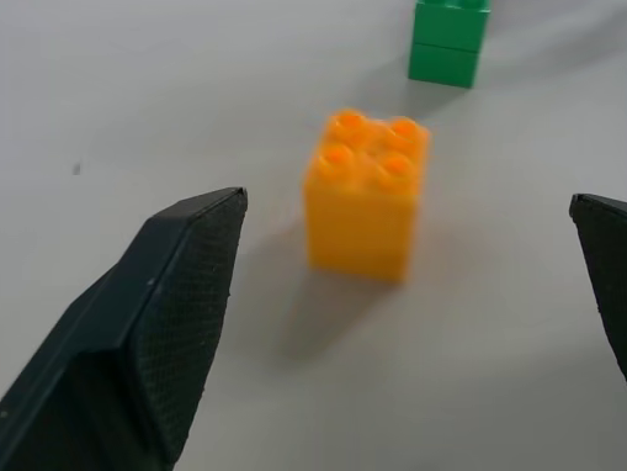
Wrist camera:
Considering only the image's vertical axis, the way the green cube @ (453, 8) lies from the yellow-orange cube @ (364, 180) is up.
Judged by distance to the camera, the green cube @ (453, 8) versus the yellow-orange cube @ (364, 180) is farther.
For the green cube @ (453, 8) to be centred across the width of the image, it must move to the left.
